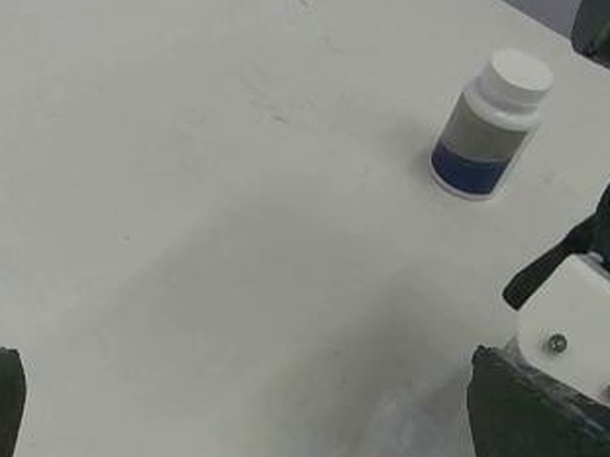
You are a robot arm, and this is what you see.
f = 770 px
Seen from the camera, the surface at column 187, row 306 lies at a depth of 398 millimetres.
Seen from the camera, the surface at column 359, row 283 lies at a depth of 438 millimetres.
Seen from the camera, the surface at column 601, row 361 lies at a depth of 218 millimetres.
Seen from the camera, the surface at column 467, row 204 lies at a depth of 504 millimetres.
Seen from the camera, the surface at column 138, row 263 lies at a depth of 409 millimetres.
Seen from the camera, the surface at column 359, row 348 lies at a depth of 408 millimetres.
